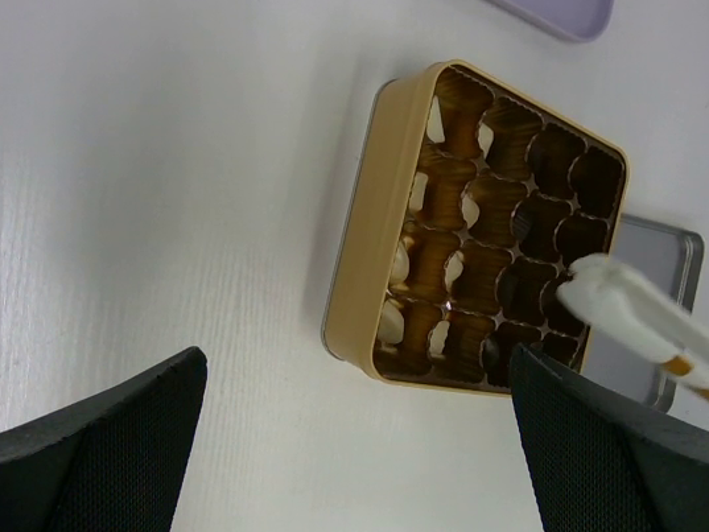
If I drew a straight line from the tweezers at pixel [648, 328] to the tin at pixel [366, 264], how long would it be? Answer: 144 mm.
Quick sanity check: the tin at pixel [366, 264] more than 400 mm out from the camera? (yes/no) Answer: No.
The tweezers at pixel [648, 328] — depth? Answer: 201 mm.
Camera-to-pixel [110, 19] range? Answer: 247 mm.
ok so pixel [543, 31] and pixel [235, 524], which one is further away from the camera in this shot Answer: Pixel [543, 31].
